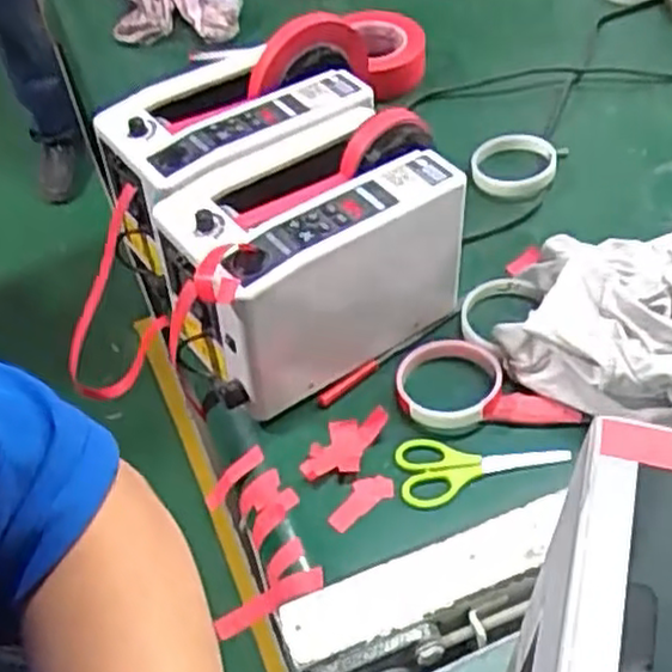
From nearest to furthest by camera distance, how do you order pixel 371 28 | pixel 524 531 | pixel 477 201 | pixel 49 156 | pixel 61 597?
pixel 61 597 < pixel 524 531 < pixel 477 201 < pixel 371 28 < pixel 49 156

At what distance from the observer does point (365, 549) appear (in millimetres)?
598

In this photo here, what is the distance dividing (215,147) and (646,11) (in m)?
0.690

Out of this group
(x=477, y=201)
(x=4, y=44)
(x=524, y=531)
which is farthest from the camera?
(x=4, y=44)

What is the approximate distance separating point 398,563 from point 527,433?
152 millimetres

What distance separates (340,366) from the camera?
68.3 cm

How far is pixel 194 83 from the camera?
2.502 ft

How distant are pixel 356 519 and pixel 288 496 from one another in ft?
0.179

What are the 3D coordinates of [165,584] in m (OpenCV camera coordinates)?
(-0.063, 0.091, 0.310)

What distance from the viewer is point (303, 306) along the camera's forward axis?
616 millimetres

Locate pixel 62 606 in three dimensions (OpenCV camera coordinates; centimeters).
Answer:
(-9.7, 9.6, 29.9)

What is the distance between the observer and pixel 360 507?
618mm

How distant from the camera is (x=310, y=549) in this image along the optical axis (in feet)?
1.988

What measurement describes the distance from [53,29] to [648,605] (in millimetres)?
1143

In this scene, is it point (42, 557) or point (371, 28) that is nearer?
point (42, 557)

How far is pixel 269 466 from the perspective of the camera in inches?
25.88

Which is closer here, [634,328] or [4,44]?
[634,328]

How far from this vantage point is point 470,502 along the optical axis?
0.620 metres

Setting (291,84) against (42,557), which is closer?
(42,557)

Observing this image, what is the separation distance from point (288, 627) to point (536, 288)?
36.5 cm

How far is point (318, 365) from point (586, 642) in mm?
432

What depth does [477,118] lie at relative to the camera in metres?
0.978

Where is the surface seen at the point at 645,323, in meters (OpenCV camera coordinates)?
(0.237, -0.010, 0.646)
